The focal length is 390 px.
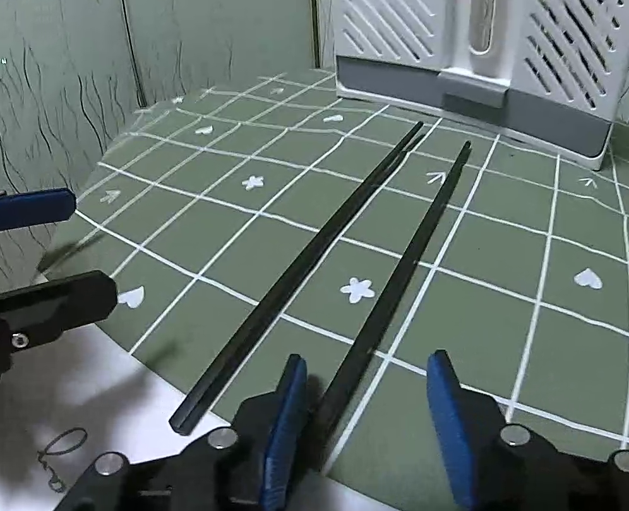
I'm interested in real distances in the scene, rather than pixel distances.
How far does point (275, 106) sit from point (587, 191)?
26.4cm

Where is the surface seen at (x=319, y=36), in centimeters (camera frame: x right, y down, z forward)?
(-0.3, -53.1, 84.1)

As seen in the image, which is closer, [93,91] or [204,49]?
[93,91]

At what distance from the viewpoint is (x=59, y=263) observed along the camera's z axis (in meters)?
0.20

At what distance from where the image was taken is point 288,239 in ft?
0.62

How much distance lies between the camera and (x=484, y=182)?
212mm

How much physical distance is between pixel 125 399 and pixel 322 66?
3.036ft

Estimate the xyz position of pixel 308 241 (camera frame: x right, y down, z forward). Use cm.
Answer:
(-0.3, -0.7, 18.7)

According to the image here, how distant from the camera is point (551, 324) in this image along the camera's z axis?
0.443 ft

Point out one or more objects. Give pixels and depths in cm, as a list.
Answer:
- white utensil holder (489,26): 22.1 cm

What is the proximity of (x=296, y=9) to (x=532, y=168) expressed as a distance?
783 mm

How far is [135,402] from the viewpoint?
0.433 ft

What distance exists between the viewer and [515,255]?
0.17 metres

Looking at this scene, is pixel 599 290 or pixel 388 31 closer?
pixel 599 290

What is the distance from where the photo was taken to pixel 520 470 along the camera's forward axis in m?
0.06

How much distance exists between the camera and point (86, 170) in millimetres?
650

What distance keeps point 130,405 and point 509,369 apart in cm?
14.5

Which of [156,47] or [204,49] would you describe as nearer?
[156,47]
